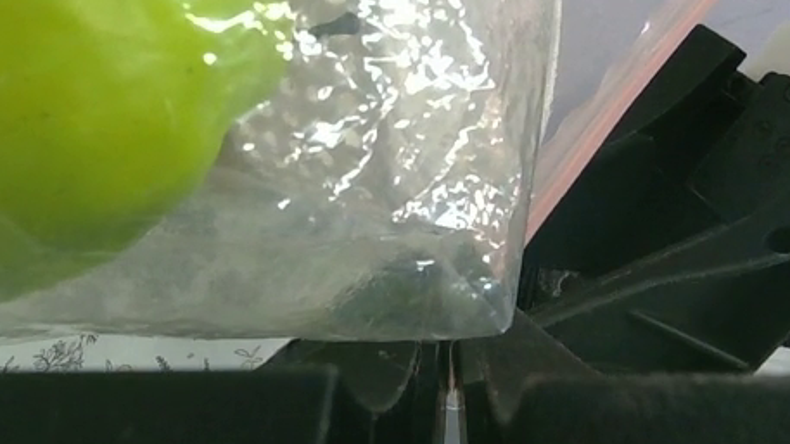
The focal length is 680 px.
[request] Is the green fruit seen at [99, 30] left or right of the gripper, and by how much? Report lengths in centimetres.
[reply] Something like 3.4 cm to the left.
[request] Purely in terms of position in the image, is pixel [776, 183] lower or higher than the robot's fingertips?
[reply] In the image, pixel [776, 183] appears higher than the robot's fingertips.
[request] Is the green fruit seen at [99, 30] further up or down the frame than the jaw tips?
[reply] The green fruit seen at [99, 30] is further up in the frame.
